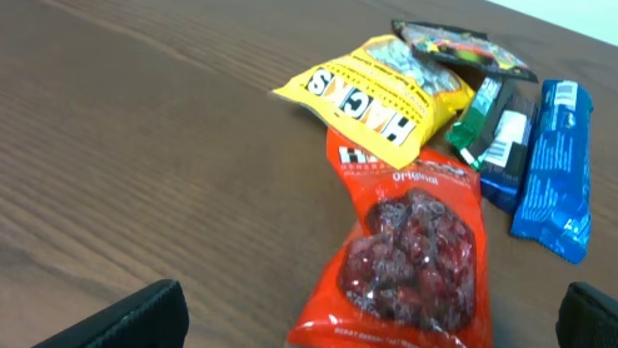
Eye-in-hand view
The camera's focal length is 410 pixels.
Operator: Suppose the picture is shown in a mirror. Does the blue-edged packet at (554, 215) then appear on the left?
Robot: yes
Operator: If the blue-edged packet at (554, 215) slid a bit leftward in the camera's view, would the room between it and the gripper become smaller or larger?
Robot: smaller
